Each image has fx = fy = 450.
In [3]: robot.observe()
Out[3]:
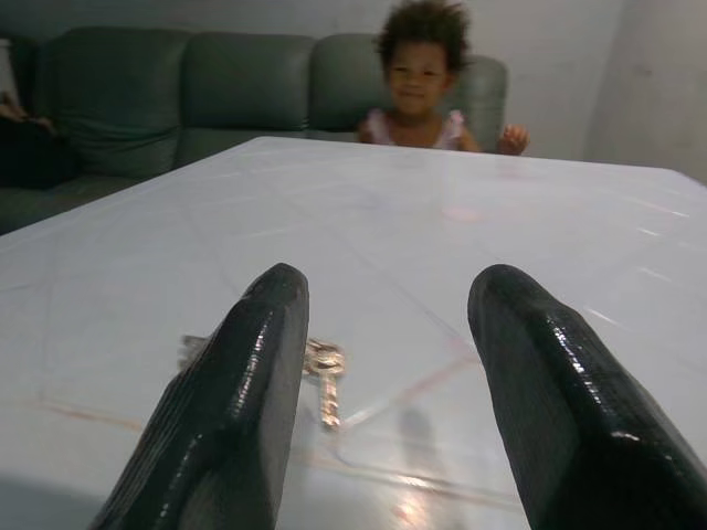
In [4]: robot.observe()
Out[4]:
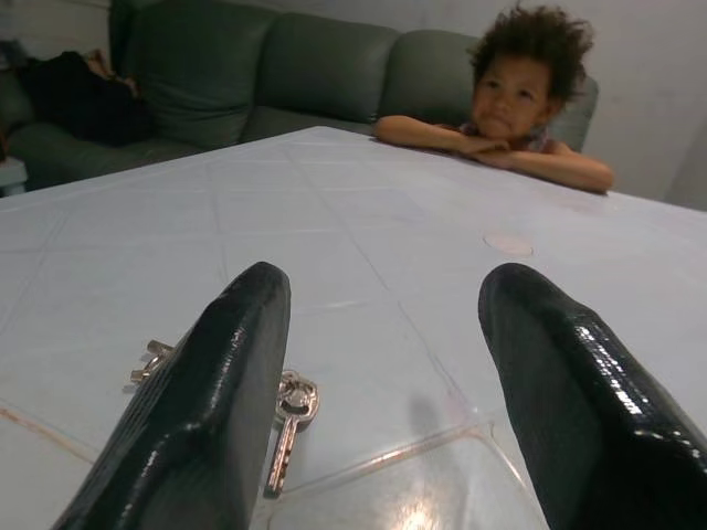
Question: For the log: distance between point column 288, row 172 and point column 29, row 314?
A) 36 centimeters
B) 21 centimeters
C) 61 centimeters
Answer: A) 36 centimeters

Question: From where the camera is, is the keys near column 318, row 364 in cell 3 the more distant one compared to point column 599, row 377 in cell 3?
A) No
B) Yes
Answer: B) Yes

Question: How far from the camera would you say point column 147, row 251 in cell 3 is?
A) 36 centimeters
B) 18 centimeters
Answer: A) 36 centimeters

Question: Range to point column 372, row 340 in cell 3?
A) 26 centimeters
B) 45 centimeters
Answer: A) 26 centimeters

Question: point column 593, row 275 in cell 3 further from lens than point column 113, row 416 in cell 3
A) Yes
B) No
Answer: A) Yes

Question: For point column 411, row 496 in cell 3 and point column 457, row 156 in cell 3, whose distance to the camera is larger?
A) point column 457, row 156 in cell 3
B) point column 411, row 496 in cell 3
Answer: A) point column 457, row 156 in cell 3

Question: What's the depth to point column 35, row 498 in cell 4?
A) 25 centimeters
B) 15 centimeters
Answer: B) 15 centimeters

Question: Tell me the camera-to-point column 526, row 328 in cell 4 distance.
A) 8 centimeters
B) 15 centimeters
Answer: A) 8 centimeters

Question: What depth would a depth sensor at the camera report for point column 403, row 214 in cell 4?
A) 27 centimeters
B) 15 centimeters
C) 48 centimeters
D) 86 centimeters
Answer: C) 48 centimeters

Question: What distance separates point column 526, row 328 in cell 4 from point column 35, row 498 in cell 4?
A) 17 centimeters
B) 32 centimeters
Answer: A) 17 centimeters

